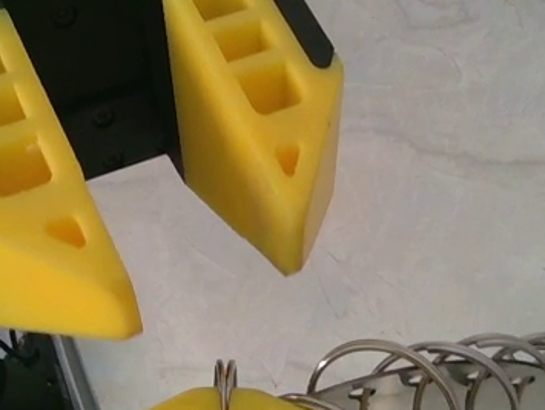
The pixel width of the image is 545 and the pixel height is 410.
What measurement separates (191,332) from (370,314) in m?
0.167

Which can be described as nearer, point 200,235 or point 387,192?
point 387,192

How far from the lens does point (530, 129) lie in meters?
0.426

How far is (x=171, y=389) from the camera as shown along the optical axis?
1.630 feet

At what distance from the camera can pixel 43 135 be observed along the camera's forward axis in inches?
3.81

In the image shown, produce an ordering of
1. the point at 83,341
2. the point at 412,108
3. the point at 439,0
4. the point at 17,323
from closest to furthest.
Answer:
the point at 17,323 → the point at 412,108 → the point at 439,0 → the point at 83,341

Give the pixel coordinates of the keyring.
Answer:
(499,393)

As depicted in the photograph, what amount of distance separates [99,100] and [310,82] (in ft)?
0.218

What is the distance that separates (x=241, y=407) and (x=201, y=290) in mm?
454

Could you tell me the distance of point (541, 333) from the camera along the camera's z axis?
0.342 metres

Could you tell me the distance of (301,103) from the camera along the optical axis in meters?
0.111

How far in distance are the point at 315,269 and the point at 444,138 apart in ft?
0.452

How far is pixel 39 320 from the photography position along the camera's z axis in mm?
96

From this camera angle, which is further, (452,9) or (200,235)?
(200,235)

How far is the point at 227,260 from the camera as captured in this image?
53.1cm

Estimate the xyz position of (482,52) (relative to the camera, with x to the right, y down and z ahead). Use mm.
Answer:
(162, -118, 480)

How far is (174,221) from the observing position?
60.0cm

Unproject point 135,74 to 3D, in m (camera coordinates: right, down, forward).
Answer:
(-0.035, -0.034, 0.154)
